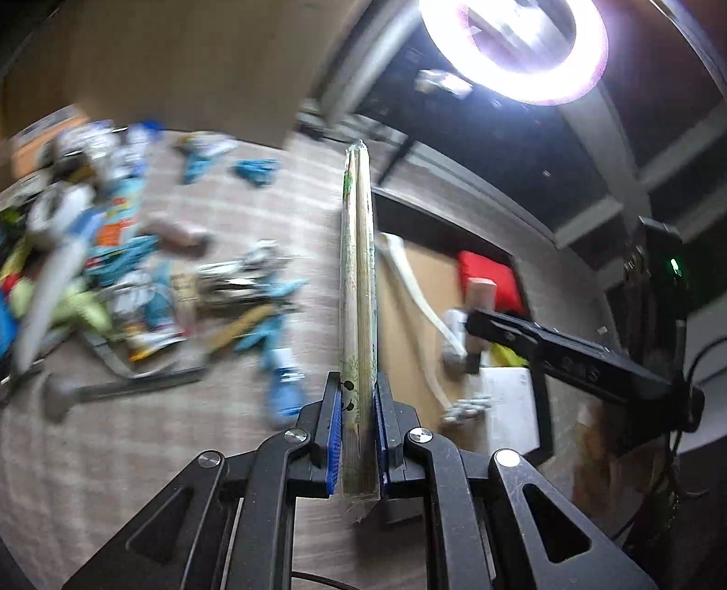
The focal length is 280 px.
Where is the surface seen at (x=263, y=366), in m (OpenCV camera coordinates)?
(-0.083, 0.059, 0.219)

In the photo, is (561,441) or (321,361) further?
(561,441)

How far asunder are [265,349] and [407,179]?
37.4 cm

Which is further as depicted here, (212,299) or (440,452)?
(212,299)

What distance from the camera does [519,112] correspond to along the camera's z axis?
1.419 ft

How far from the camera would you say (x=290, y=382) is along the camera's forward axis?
0.718 ft

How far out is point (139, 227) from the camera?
0.205 m

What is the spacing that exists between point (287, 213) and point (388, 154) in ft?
0.876

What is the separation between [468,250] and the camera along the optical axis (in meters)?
0.411

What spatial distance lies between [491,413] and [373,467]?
0.768 ft

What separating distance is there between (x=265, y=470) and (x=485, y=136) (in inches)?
25.67

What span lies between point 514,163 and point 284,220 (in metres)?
0.582

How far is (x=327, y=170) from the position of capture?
363 mm

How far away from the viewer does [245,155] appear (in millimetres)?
306

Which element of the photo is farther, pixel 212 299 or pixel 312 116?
pixel 312 116

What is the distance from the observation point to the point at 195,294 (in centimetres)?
20.6

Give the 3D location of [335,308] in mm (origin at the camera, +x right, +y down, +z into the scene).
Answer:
(-28, 13, 279)

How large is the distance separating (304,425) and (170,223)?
237mm

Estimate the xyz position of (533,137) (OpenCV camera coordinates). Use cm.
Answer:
(39.1, -36.7, 49.1)

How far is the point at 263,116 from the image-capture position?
0.287 m

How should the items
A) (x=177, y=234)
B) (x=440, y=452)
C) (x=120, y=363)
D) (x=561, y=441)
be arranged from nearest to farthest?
(x=440, y=452) → (x=120, y=363) → (x=177, y=234) → (x=561, y=441)

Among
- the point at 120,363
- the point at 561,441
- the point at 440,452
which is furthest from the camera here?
the point at 561,441

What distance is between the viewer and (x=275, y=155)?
13.05 inches
